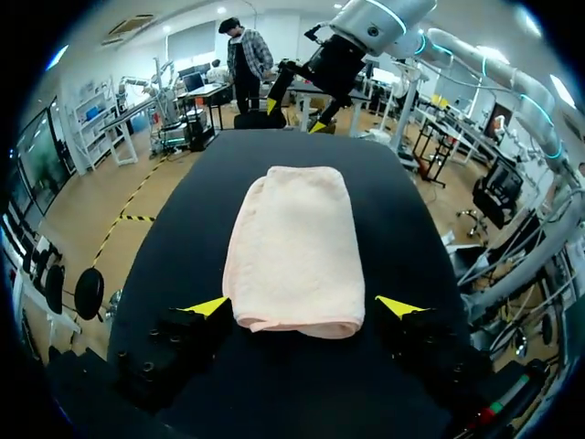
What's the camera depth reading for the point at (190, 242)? 0.322 m
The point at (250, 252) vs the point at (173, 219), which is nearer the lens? the point at (250, 252)
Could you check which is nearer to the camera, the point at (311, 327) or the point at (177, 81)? the point at (311, 327)
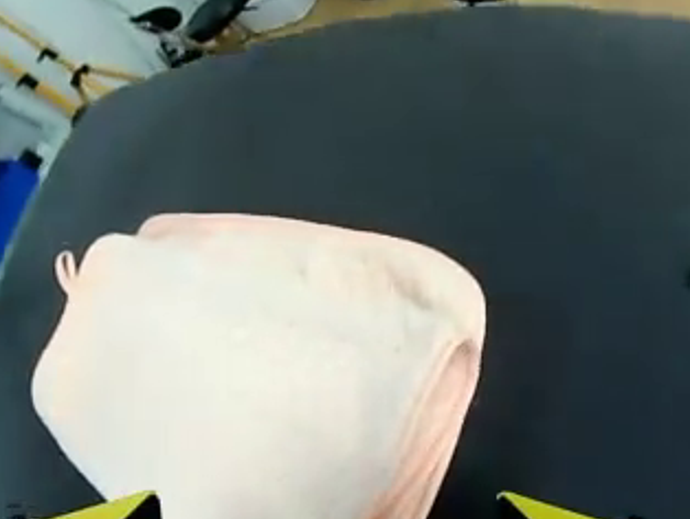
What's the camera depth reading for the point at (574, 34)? 0.262 m
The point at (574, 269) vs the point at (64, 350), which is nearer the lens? the point at (574, 269)
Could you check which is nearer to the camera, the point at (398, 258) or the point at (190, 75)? the point at (398, 258)
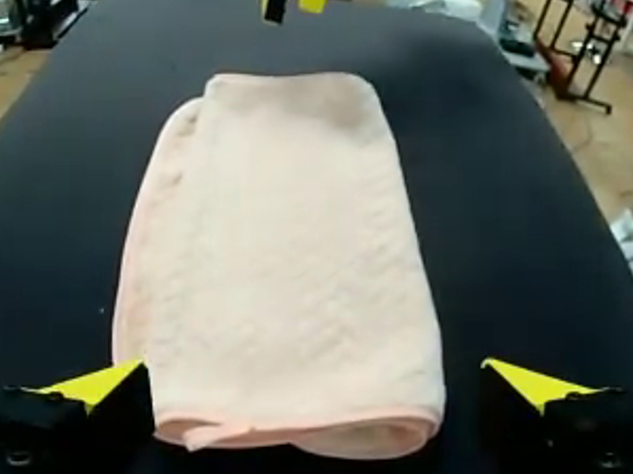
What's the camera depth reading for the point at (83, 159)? 0.378 m
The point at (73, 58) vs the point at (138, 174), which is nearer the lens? the point at (138, 174)
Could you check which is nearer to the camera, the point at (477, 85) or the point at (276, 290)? the point at (276, 290)
